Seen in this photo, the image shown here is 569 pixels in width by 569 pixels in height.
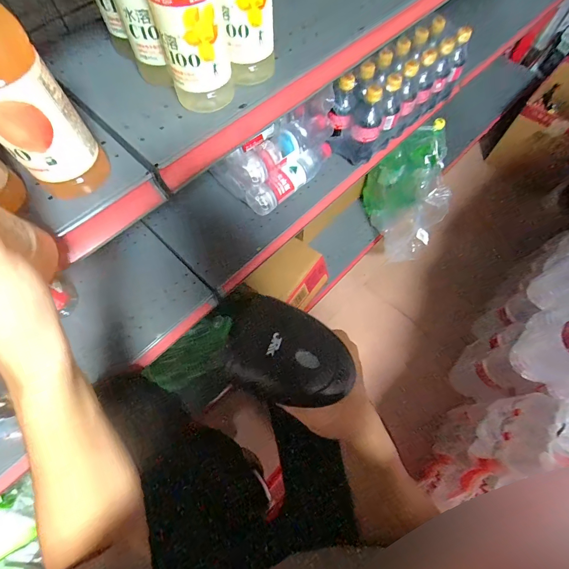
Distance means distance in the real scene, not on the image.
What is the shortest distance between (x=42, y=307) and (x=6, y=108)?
0.465ft

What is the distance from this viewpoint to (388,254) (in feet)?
3.80

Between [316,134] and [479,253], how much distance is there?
70.8 cm

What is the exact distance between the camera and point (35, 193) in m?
0.30

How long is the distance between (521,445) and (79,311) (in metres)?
0.92

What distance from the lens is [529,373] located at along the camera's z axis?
2.583ft

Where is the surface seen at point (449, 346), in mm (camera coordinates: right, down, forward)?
(647, 244, 1251)

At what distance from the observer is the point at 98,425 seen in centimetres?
27.1

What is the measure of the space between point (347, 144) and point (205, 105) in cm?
44.5

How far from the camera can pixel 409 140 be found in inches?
36.11

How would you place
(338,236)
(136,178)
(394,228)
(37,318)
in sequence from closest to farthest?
(37,318) < (136,178) < (394,228) < (338,236)

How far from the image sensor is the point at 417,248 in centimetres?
109.0

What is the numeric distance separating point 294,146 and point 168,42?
37.0 cm

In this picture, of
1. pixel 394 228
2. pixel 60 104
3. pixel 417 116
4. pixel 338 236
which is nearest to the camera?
pixel 60 104

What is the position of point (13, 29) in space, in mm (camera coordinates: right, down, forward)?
(-179, -168, 210)

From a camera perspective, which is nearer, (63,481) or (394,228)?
(63,481)

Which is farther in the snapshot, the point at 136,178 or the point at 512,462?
the point at 512,462

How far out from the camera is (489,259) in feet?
3.32

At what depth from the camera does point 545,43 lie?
62.46 inches

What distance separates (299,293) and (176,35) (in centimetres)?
63.6

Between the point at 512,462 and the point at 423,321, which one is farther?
the point at 423,321

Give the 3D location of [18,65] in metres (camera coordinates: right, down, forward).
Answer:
(-0.183, -0.150, 0.220)

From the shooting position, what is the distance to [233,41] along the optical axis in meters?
0.34
